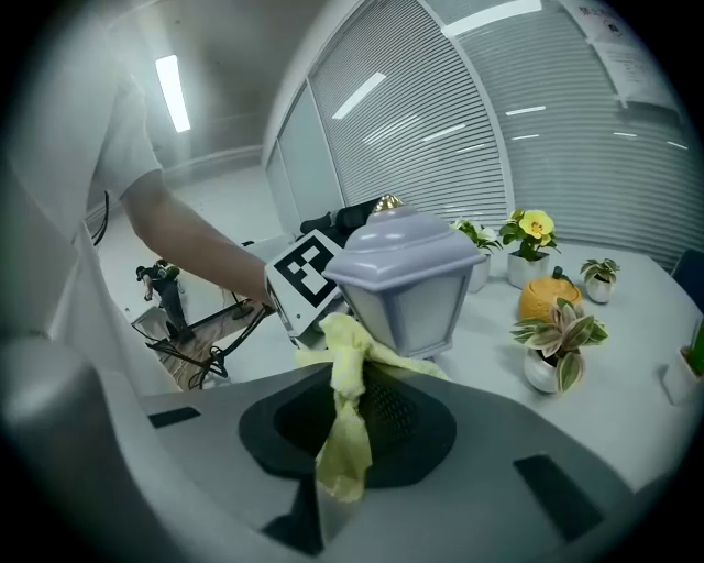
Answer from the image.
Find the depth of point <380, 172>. 912 millimetres
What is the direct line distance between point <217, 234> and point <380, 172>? 1025 millimetres
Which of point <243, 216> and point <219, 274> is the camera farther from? Point <243, 216>
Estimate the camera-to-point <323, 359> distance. 105 millimetres
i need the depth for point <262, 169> 2794 millimetres
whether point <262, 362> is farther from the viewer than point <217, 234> Yes
